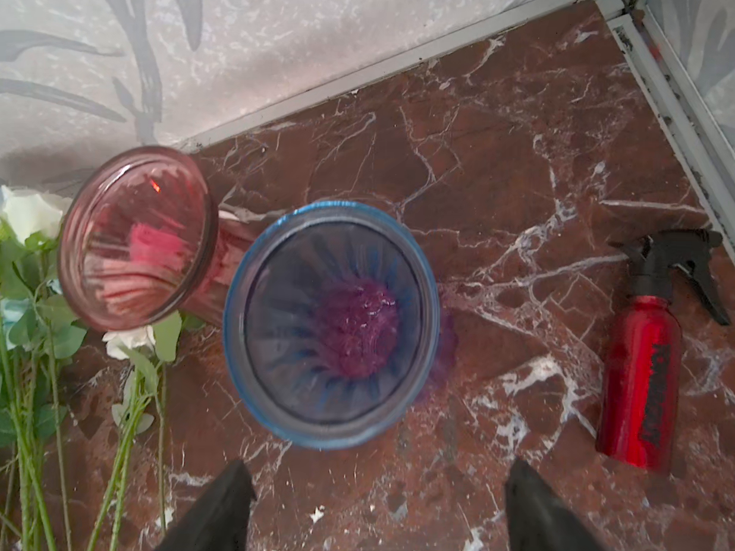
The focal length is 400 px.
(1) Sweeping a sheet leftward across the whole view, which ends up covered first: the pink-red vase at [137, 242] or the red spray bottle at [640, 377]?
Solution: the red spray bottle
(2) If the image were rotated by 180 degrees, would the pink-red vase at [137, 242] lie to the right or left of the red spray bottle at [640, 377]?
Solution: right
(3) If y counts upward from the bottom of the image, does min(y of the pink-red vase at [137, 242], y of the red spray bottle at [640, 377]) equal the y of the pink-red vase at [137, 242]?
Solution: no
